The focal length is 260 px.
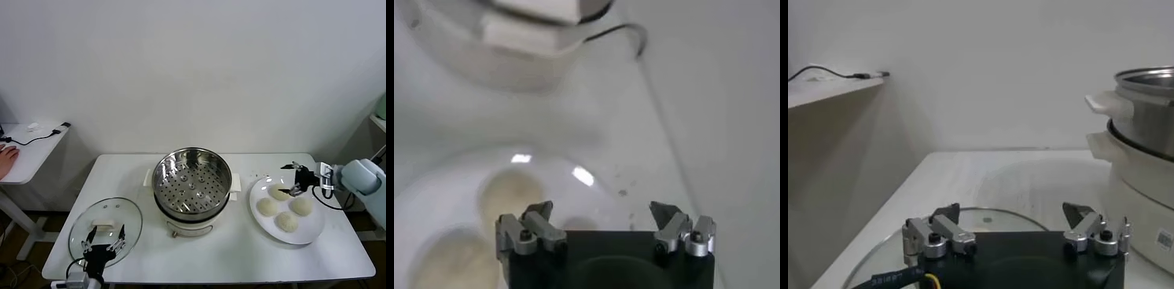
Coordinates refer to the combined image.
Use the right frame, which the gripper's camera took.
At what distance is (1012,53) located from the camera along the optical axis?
623 mm

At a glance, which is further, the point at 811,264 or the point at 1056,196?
the point at 811,264

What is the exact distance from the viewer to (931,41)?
0.647m

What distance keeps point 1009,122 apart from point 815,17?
0.557 metres

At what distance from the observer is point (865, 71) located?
0.703 meters

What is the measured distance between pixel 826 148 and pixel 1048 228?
710 millimetres

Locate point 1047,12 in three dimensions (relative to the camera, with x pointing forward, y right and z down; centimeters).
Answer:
(57.9, 15.3, -30.2)

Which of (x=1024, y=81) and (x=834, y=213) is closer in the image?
(x=1024, y=81)

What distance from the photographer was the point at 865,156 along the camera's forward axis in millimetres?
790

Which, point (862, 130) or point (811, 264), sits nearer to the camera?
point (862, 130)

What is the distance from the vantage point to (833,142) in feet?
2.600

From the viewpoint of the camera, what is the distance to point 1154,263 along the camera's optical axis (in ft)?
1.006

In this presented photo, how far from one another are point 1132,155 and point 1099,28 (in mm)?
407

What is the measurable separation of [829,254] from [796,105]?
2.411 feet

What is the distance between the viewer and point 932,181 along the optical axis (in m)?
0.570

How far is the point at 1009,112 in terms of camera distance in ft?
2.207

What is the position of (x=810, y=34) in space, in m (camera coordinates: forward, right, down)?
(0.697, -0.440, -0.283)
